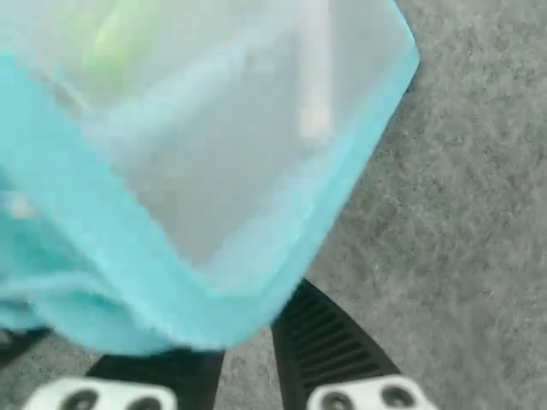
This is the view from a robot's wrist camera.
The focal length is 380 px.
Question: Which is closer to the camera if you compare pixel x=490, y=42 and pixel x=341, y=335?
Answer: pixel x=341, y=335

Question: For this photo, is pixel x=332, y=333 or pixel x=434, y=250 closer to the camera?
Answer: pixel x=332, y=333

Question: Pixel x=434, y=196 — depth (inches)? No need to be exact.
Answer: 9 in

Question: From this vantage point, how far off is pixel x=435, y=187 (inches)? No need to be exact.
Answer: 9 in

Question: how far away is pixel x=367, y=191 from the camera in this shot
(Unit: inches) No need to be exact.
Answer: 9 in

